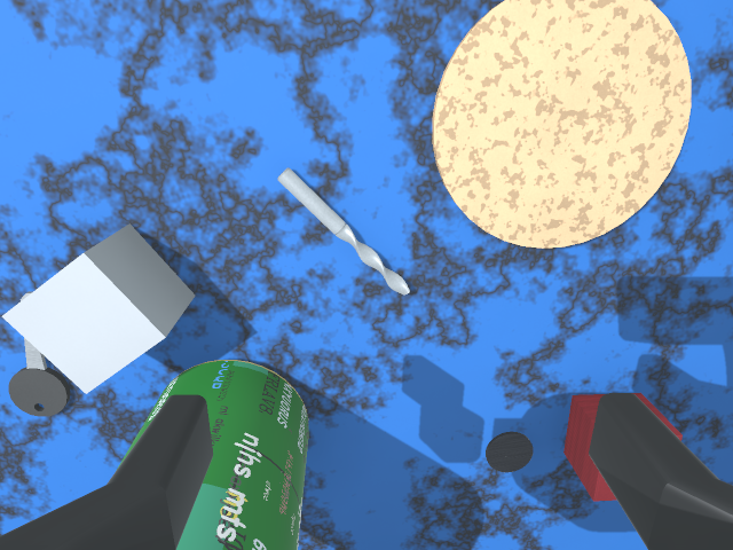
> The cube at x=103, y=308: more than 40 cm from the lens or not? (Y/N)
N.
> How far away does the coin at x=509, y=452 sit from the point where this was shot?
About 23.4 cm.
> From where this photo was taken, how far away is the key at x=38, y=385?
About 21.0 cm.
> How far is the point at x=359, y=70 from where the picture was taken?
About 17.6 cm.
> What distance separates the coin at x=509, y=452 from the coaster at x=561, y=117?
About 14.8 cm.
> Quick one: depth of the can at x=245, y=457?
About 16.0 cm.
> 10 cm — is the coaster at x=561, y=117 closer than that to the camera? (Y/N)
N.
